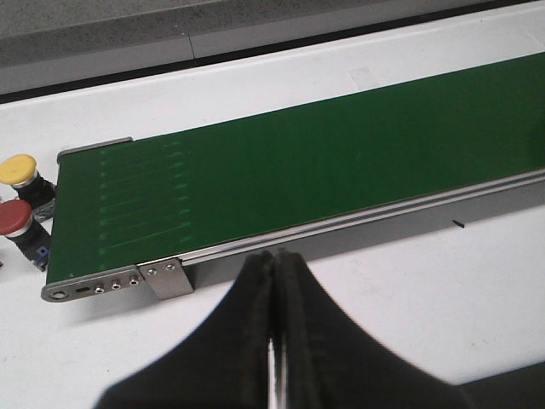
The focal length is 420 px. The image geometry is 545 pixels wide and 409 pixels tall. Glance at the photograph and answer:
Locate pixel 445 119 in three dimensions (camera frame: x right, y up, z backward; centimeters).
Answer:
(17.6, 6.7, -42.9)

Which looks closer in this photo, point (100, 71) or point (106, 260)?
point (106, 260)

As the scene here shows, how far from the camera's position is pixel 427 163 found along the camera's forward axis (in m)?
0.396

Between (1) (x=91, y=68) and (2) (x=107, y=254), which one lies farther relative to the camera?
(1) (x=91, y=68)

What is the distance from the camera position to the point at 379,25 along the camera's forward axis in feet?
2.134

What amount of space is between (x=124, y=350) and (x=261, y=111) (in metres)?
0.330

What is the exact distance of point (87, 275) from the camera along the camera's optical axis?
34.8cm

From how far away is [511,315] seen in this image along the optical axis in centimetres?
37.5

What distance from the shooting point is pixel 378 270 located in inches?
16.14

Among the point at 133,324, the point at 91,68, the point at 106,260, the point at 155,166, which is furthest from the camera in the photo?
the point at 91,68

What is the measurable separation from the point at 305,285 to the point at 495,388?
1.083 ft

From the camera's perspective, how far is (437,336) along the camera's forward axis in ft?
1.208

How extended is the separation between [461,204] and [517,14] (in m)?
0.396

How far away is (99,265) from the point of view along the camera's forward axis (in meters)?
0.353

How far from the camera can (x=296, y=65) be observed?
615mm

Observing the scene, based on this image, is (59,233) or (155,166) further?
(155,166)

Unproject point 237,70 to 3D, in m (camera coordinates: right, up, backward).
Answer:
(-0.053, 0.170, -0.617)

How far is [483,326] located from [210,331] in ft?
1.200

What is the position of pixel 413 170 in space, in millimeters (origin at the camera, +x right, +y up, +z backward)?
(131, 14, -392)

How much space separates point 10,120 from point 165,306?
37.4 centimetres

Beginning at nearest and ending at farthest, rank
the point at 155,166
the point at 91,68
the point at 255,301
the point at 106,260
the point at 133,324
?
the point at 255,301 < the point at 106,260 < the point at 133,324 < the point at 155,166 < the point at 91,68

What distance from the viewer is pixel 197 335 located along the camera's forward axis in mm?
77

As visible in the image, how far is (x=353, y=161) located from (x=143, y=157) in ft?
0.695
